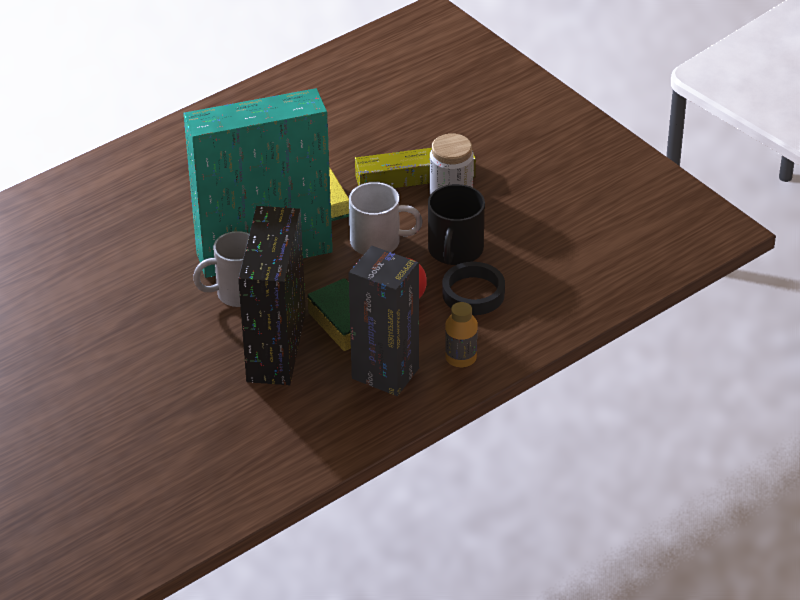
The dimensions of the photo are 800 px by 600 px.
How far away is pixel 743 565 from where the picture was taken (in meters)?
3.818

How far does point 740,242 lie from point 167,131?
964mm

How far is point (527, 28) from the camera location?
499.5 cm

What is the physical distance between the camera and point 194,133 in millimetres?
3195

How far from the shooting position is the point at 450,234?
3.330m

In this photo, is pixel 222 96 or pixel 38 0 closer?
pixel 222 96

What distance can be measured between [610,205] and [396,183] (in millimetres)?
345

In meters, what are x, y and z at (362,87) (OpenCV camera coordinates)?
(-0.064, -0.362, 3.732)

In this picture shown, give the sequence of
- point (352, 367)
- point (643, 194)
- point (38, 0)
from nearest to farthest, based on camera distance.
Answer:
point (352, 367) → point (643, 194) → point (38, 0)

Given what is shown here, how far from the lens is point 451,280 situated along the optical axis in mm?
3352

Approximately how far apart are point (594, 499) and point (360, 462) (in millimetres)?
945

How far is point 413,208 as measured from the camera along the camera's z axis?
133.21 inches

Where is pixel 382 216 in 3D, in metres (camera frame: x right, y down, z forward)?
(-0.027, -0.128, 3.359)

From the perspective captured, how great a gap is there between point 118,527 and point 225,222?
0.544 m

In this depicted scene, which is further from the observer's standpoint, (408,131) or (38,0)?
(38,0)

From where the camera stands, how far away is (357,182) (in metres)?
3.543

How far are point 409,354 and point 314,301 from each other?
0.194 meters

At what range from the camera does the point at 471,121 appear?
366.1cm

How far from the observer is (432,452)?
13.196 ft

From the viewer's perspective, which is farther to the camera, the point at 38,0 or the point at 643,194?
the point at 38,0

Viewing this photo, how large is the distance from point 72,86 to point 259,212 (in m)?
1.786

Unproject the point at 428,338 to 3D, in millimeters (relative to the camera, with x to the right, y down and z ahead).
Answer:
(43, 58, 3275)

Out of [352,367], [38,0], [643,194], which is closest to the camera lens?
[352,367]
